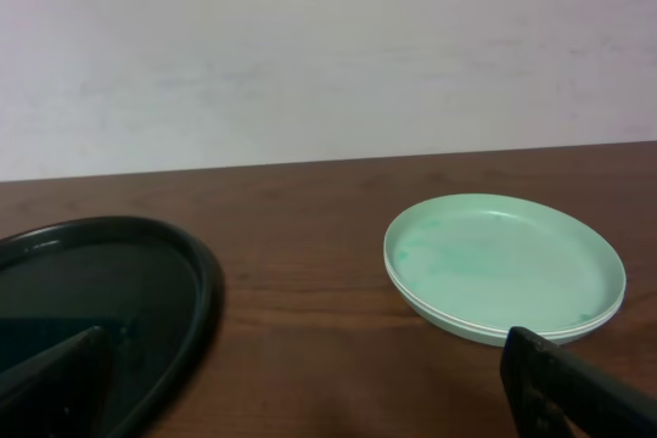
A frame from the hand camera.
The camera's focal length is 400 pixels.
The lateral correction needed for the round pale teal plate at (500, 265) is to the right.
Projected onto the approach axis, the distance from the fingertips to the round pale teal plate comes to 235 mm.
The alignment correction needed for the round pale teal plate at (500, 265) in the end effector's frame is 179 mm right and 116 mm down.
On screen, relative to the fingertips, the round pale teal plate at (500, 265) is higher.
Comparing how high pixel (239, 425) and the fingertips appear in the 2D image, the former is lower.
